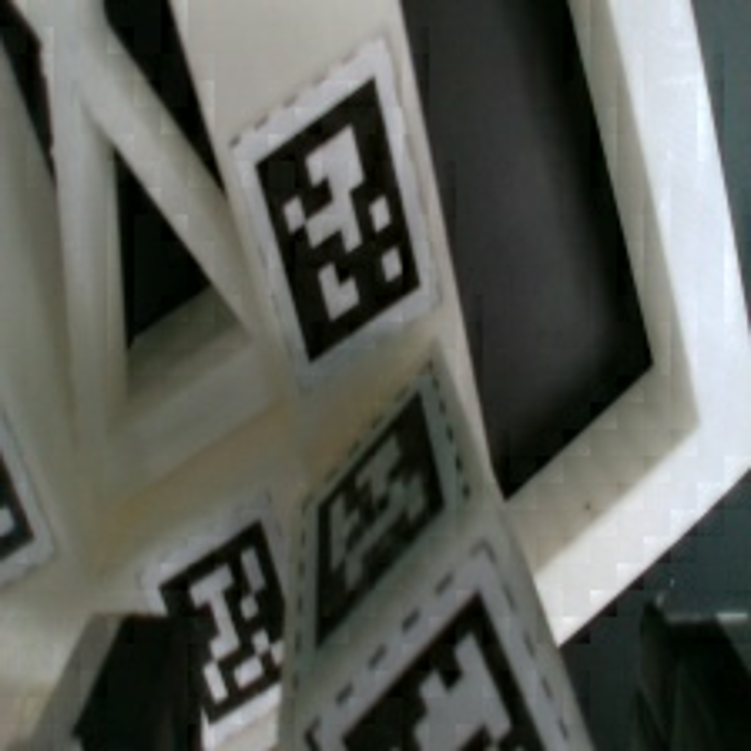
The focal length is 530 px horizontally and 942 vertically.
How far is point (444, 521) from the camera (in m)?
0.060
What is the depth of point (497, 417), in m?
0.202
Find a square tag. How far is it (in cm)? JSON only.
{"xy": [330, 182], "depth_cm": 7.8}
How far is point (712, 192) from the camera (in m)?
0.157
